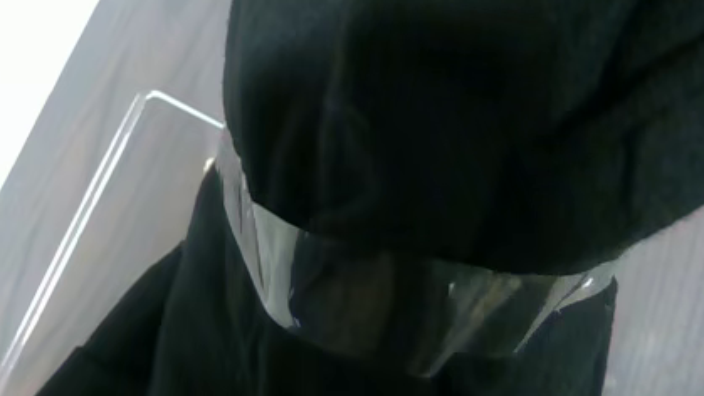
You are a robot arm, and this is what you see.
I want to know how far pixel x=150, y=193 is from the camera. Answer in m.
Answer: 0.288 m.
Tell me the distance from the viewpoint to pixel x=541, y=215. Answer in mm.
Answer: 77 mm.
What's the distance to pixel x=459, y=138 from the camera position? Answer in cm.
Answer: 7.4 cm.
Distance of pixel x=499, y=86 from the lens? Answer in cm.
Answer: 7.0 cm.
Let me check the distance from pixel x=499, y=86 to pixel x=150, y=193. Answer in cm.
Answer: 25.3 cm.
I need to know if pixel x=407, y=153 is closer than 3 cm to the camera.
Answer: No.
